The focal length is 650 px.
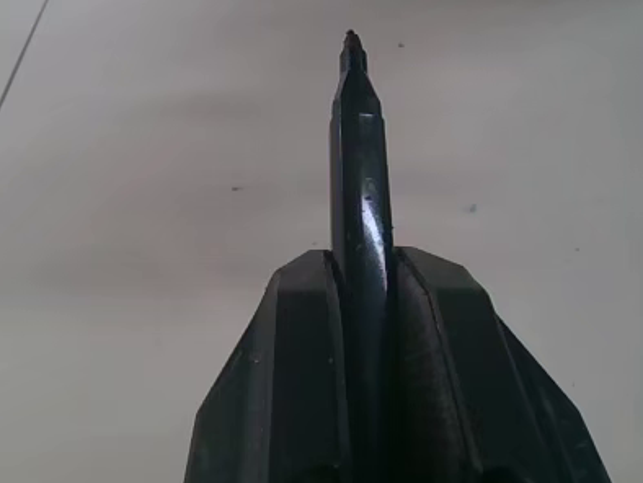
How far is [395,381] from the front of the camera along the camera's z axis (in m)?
0.08

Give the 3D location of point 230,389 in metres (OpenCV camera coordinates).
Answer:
(-0.010, 0.016, 0.068)

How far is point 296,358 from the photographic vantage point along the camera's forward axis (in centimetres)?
6.7

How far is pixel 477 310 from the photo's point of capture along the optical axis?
0.07m

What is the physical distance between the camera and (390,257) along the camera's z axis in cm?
9.0

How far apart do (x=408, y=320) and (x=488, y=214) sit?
14.0 centimetres

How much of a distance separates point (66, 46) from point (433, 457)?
29.0 cm

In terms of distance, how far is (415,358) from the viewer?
75mm

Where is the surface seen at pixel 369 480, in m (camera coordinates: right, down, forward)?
(0.005, 0.027, 0.073)

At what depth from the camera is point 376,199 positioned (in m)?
0.09

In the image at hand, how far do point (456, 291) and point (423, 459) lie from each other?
0.02 metres

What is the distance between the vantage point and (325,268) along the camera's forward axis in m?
0.09

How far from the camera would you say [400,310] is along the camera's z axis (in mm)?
83

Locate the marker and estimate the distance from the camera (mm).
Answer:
(359, 154), 99 mm
